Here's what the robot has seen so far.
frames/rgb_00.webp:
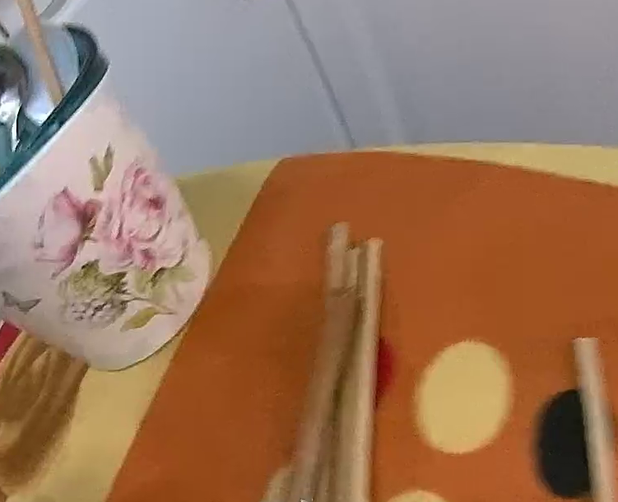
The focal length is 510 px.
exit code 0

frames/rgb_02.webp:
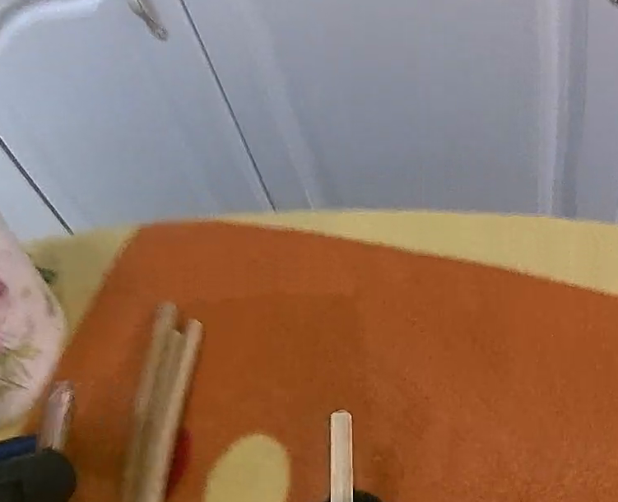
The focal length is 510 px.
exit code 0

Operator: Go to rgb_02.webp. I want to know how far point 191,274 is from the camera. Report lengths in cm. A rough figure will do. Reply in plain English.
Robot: It's roughly 24cm from the lens.
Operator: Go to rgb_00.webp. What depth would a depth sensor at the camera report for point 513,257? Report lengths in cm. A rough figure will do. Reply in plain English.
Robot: The depth is 19cm.
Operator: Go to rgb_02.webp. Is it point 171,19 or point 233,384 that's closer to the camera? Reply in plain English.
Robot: Looks like point 233,384.
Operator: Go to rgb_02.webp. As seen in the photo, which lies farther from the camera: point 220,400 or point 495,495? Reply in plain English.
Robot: My answer is point 220,400.
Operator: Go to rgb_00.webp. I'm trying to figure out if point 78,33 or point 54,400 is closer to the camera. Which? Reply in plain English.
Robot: The closer one is point 78,33.
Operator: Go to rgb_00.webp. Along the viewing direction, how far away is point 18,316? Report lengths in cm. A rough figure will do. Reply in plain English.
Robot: Roughly 19cm from the viewpoint.
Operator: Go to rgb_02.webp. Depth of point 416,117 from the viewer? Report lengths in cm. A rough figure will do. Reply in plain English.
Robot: Its depth is about 52cm.
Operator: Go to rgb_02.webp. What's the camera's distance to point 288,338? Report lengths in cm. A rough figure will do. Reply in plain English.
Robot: Roughly 20cm.
